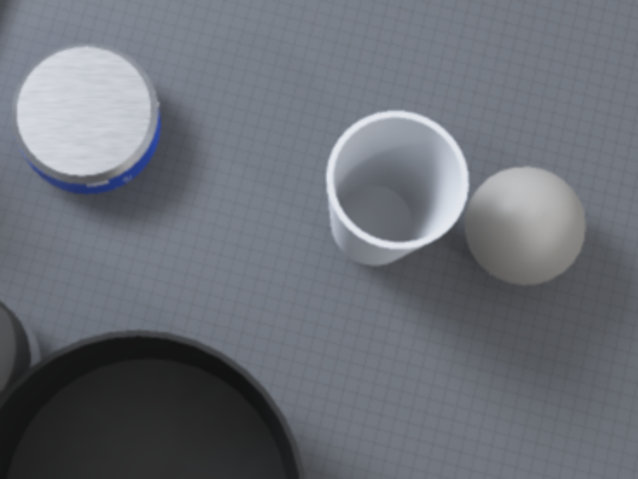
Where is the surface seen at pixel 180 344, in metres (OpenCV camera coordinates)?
(-0.071, 0.054, 0.665)

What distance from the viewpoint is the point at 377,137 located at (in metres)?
0.692

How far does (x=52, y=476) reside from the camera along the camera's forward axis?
2.380 feet

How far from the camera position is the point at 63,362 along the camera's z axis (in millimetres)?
670

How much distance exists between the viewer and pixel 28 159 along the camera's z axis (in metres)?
0.731

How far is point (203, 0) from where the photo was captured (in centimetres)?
78.9

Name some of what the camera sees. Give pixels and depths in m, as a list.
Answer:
- can (87, 118): 0.734 m
- ball (524, 225): 0.708 m

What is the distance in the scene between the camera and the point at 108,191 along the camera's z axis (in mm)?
757

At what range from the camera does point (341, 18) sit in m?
0.793

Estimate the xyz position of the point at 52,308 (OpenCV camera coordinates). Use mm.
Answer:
(-155, 40, 747)

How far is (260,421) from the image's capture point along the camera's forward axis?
0.739 metres
